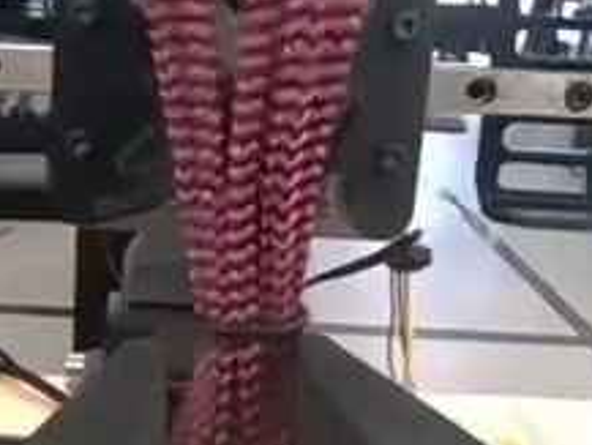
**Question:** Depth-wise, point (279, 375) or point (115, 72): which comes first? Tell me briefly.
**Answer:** Point (279, 375), by the look of it.

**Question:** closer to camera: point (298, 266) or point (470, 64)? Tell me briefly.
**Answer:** Point (298, 266) is nearer the lens.

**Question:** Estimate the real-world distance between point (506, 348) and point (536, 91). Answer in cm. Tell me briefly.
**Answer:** That's roughly 267.0 centimetres.

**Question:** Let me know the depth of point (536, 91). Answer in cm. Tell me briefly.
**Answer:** Roughly 20.4 centimetres.

